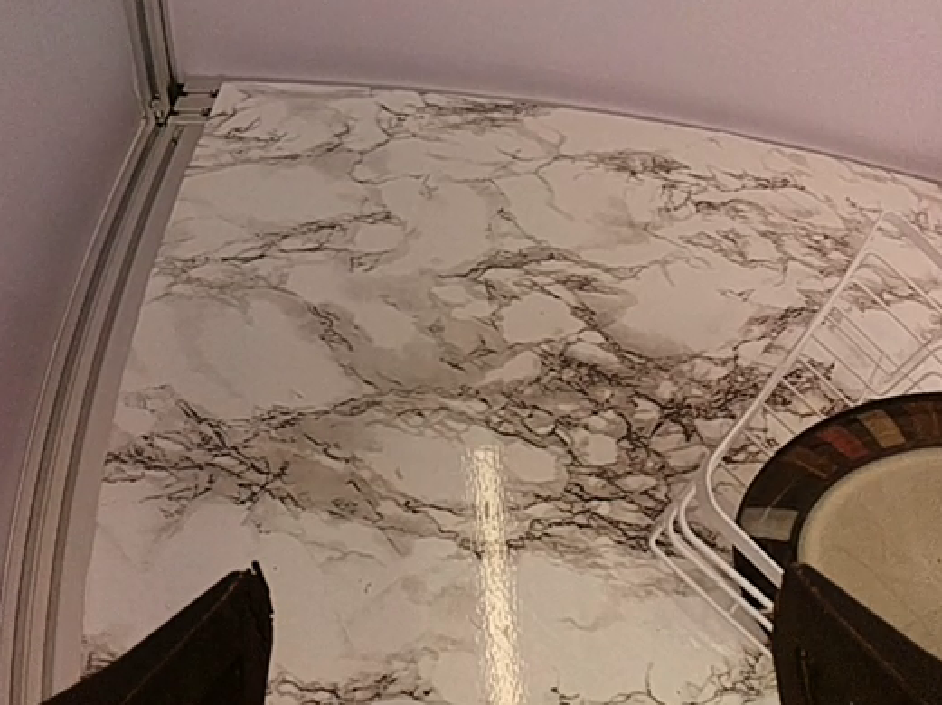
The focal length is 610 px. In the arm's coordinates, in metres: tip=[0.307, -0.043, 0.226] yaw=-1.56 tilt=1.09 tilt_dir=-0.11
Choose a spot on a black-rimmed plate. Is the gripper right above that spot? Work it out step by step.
Black-rimmed plate: at (937, 526)
Where the gripper would land: (423, 661)
Offset right in the image ≈ 0.206 m
Offset up in the image ≈ 0.030 m
Image right, in the arm's axes = (cos(yaw), sin(yaw)) = (cos(-1.56), sin(-1.56)) = (0.011, -1.000)
Image up, in the arm's axes = (-sin(yaw), cos(yaw)) = (1.000, 0.011)
Move = offset right * image right + offset up * image up = 0.206 * (0.011, -1.000) + 0.030 * (1.000, 0.011) = (0.032, -0.206) m
Target = tip + move = (0.307, -0.043) + (0.032, -0.206) = (0.339, -0.249) m
Distance to move = sqrt(0.032^2 + (-0.206)^2) = 0.208 m
Lined up (within 0.02 m)? 0.208 >= 0.02, so no
